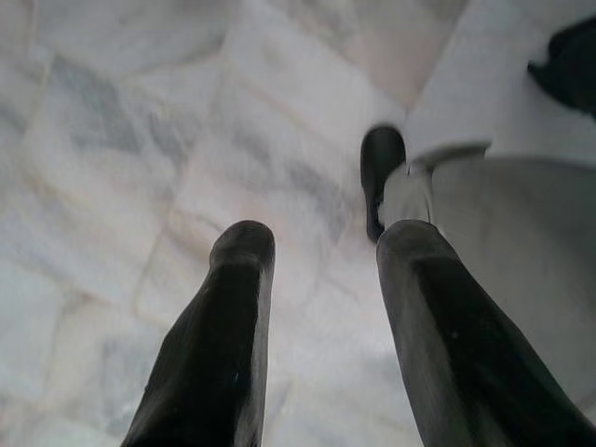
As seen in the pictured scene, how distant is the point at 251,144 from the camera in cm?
57.6

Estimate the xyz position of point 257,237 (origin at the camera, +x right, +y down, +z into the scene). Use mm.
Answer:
(-10, 3, 90)

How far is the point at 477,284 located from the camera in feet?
0.231

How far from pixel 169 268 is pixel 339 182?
0.316 meters

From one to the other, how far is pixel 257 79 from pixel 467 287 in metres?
0.549

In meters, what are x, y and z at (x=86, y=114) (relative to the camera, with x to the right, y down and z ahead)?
(-0.330, -0.176, 0.579)

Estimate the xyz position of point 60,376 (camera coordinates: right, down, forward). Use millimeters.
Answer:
(-428, 271, 670)

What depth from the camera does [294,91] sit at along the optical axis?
1.833 feet

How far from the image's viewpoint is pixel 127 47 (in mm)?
559

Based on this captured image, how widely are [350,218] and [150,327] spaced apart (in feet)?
1.289

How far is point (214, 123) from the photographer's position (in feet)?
1.880

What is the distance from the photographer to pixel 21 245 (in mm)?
628

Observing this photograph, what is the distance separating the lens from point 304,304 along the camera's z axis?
0.623 metres

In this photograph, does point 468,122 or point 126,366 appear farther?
point 126,366

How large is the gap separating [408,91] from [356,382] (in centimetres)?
48.0

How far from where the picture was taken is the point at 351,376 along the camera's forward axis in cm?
63.8

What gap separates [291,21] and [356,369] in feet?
1.842

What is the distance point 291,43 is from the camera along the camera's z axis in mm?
548

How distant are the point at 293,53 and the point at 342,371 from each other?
517mm
